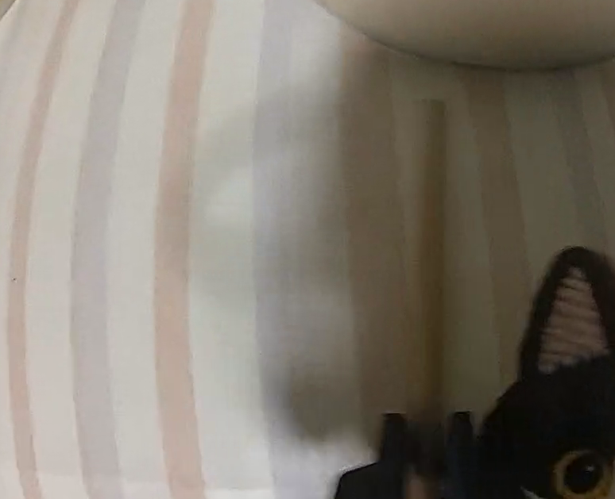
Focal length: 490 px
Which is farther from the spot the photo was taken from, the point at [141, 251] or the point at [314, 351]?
the point at [141, 251]

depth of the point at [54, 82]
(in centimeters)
17.5 centimetres

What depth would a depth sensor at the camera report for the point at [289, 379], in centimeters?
12.1 centimetres

